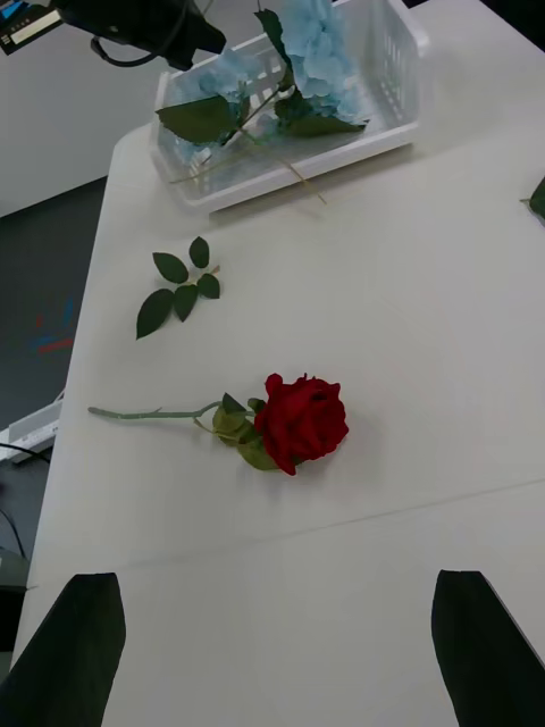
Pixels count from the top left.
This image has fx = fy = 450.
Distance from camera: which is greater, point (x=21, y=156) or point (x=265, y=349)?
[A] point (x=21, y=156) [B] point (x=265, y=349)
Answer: A
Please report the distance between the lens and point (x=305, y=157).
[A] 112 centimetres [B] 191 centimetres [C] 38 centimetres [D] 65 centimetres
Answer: D
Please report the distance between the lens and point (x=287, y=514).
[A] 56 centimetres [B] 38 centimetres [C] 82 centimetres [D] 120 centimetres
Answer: B
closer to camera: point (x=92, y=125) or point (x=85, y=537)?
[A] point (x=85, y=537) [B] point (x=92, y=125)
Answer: A
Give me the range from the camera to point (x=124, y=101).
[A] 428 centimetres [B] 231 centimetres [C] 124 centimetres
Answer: B
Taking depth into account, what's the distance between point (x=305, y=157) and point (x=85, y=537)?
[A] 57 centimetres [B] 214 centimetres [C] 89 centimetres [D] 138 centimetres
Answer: A
